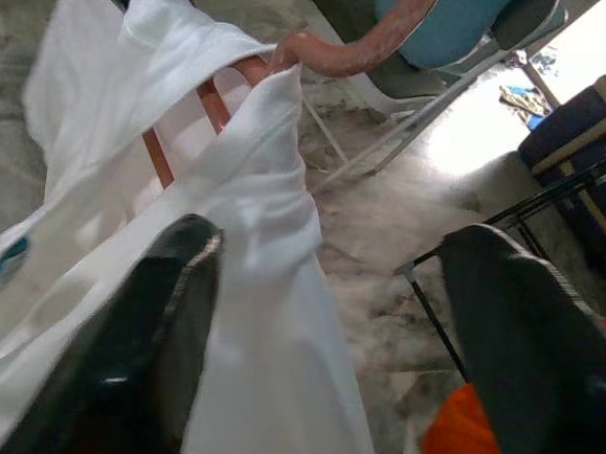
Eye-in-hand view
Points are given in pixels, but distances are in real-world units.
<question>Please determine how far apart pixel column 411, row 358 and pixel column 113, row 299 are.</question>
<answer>112.2 cm</answer>
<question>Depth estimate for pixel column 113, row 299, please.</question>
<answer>6.6 cm</answer>
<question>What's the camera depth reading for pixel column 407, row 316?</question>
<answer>115.6 cm</answer>
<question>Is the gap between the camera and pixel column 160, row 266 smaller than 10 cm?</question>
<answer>yep</answer>
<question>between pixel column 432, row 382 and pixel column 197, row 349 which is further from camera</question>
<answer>pixel column 432, row 382</answer>
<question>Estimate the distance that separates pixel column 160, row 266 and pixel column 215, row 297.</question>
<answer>2.2 cm</answer>
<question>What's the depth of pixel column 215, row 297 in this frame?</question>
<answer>9.2 cm</answer>
